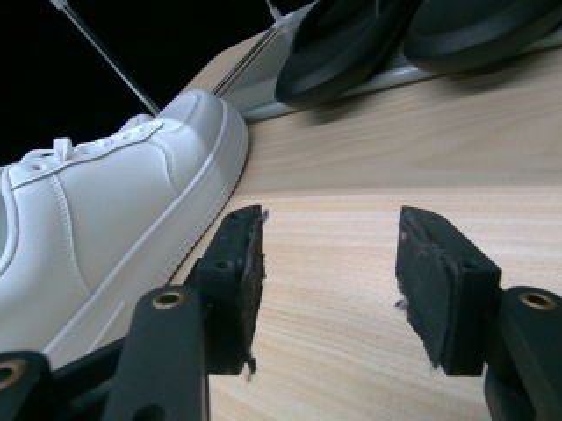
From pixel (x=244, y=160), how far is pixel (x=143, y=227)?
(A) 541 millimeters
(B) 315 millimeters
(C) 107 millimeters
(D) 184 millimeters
(C) 107 millimeters
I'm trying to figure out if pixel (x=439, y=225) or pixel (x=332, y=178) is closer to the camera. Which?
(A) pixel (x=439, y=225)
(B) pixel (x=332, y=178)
(A) pixel (x=439, y=225)
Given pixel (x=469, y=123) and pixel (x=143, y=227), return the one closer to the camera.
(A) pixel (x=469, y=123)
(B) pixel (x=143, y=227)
(A) pixel (x=469, y=123)
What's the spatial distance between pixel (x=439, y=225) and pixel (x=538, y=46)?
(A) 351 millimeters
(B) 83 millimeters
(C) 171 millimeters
(C) 171 millimeters
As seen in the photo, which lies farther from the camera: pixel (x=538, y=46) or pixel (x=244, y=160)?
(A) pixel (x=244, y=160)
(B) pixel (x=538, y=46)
(A) pixel (x=244, y=160)
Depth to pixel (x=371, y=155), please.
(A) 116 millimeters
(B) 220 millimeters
(B) 220 millimeters
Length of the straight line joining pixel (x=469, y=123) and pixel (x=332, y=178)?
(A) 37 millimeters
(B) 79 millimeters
(B) 79 millimeters
